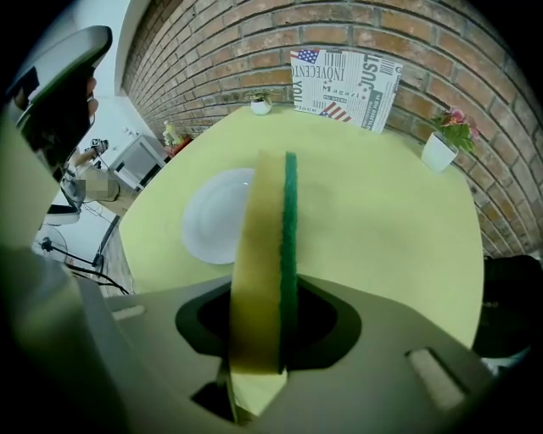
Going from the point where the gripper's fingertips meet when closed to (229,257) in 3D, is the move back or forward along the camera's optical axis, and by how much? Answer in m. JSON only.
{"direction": "forward", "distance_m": 0.035}

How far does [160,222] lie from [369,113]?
0.503 meters

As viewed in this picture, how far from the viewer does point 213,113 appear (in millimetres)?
541

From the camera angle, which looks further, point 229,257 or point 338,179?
point 338,179

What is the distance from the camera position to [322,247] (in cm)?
14.0

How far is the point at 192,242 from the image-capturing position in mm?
159

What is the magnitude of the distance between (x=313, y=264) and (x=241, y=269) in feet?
0.297

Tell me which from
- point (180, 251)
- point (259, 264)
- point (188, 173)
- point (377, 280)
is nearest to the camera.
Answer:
point (259, 264)

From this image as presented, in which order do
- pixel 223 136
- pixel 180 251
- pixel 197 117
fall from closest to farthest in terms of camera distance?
1. pixel 180 251
2. pixel 223 136
3. pixel 197 117

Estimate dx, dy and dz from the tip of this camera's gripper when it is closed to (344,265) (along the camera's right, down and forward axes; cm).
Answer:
(8.8, 0.6, 2.0)

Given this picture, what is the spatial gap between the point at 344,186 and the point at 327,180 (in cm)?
2.7

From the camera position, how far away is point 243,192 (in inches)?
7.67

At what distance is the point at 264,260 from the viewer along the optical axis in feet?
0.255

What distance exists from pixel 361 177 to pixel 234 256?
218 millimetres

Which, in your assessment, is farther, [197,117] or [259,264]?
[197,117]

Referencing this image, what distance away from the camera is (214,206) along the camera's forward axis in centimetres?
19.1

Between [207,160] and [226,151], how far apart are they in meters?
0.049

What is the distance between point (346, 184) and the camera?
177 mm

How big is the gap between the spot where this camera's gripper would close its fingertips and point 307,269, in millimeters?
53

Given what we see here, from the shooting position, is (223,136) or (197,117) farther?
(197,117)

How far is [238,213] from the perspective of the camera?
0.588ft

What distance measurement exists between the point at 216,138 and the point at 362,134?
370 millimetres

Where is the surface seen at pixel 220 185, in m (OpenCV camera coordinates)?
(-0.087, -0.046, 0.206)

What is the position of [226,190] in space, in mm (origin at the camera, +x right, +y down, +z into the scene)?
(-74, -37, 202)

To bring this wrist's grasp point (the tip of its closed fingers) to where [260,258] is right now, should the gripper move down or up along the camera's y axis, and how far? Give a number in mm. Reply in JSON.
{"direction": "up", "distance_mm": 24}

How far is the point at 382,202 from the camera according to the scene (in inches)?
6.02

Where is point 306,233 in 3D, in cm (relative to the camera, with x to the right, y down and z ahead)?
(4.3, 2.5, 15.2)
